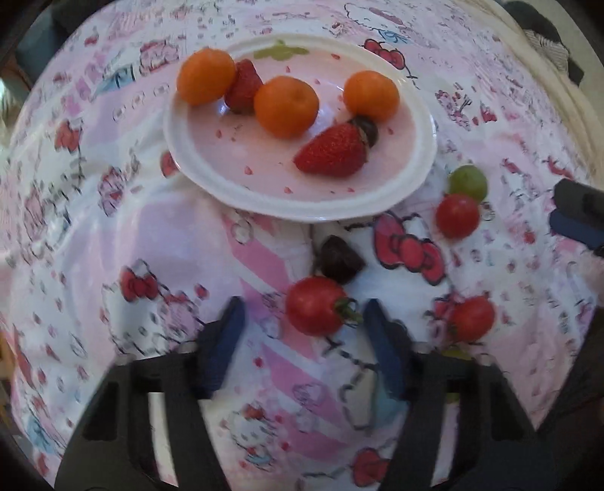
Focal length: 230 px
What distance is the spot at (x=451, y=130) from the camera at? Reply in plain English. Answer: I'd estimate 16.6 centimetres.
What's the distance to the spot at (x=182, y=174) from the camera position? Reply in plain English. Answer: Around 12.7 centimetres.
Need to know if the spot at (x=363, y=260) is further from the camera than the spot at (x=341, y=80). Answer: no
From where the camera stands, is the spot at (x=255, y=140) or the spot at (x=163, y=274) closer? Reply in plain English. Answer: The spot at (x=163, y=274), by the look of it.
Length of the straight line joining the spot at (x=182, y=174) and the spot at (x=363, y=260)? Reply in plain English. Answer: Approximately 12.3 centimetres.
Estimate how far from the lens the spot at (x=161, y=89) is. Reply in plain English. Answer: 13.8 centimetres from the camera.
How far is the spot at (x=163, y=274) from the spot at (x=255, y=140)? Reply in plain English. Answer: It comes to 10.7 centimetres.
